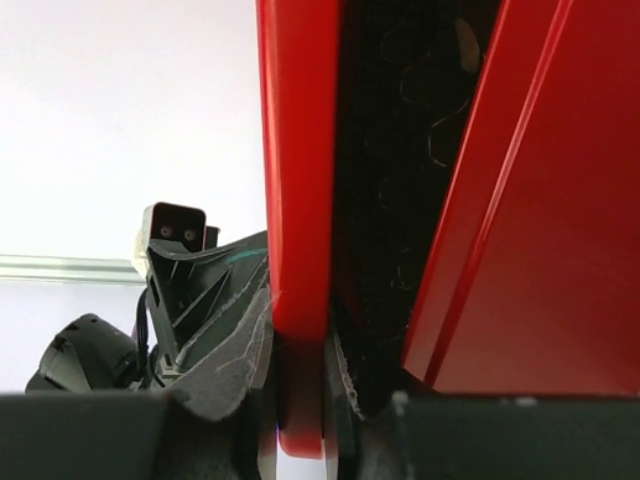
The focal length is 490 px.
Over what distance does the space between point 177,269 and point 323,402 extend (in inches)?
7.45

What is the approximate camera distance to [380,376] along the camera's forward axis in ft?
0.277

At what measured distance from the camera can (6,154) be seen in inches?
19.37

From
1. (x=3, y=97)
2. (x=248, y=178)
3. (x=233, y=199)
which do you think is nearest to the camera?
(x=3, y=97)

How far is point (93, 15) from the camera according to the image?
1.100 feet

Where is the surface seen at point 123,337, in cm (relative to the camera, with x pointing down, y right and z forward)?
(6.9, -14.0, 34.1)

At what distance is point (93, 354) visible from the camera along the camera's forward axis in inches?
12.66

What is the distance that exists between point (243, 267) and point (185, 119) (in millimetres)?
243

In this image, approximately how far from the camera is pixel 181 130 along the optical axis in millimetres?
450

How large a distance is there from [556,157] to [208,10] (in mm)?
310

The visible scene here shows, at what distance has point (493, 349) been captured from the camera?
0.113 metres

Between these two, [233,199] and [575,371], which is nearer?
[575,371]

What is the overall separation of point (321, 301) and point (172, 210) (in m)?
0.270

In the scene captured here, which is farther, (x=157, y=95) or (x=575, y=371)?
(x=157, y=95)

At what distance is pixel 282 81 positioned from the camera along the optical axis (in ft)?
0.248

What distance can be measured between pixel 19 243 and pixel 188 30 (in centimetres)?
51.9

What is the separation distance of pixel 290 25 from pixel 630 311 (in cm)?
9.4

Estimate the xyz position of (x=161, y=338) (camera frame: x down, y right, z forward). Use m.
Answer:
(0.056, -0.090, 0.273)

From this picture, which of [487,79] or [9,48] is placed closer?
[487,79]

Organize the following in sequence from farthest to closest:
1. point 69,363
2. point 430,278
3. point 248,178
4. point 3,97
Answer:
1. point 248,178
2. point 3,97
3. point 69,363
4. point 430,278

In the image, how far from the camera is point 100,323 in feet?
1.124

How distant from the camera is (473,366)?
0.117 meters

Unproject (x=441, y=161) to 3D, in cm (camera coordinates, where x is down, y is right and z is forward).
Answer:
(-2.1, 3.3, 13.2)
